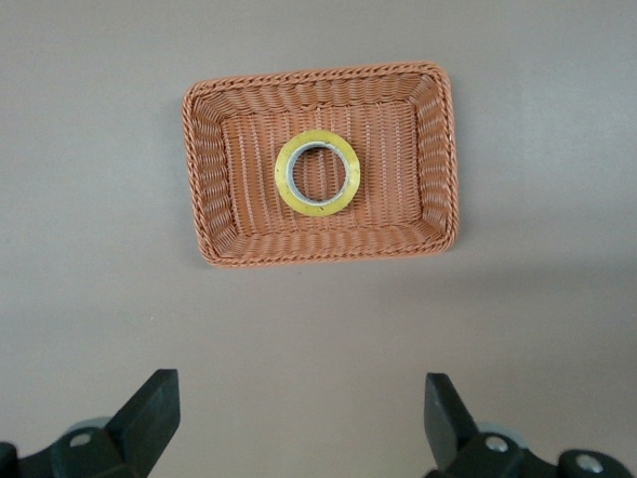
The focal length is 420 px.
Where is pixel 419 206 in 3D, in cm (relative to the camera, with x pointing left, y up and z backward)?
(-14.4, 4.7, -59.4)

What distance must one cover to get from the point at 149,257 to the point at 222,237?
0.130 meters

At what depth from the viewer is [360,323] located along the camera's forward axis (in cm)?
62.6

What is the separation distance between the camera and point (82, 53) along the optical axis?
599mm

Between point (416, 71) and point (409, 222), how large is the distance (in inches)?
7.95

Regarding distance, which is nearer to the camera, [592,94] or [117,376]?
[592,94]

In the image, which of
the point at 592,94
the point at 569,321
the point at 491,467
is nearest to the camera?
the point at 491,467

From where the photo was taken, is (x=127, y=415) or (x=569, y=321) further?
(x=569, y=321)

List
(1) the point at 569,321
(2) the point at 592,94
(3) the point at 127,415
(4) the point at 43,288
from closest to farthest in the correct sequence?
(3) the point at 127,415
(2) the point at 592,94
(1) the point at 569,321
(4) the point at 43,288

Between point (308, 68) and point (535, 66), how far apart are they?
0.313 meters

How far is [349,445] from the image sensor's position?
0.652 meters

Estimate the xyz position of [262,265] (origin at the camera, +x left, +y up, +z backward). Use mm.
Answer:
(75, -35, -564)

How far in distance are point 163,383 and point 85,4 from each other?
2.126 ft

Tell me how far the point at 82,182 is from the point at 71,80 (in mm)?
145

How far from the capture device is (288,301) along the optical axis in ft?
2.062

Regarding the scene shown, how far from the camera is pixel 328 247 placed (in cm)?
57.5

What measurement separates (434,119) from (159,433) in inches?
19.86

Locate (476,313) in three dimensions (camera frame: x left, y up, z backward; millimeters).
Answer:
(-234, -110, -613)

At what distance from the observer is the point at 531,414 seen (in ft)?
2.059

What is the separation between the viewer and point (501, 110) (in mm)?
574

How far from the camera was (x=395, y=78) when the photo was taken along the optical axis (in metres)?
0.534

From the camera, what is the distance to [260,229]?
614mm

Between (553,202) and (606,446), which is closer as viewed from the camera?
(553,202)
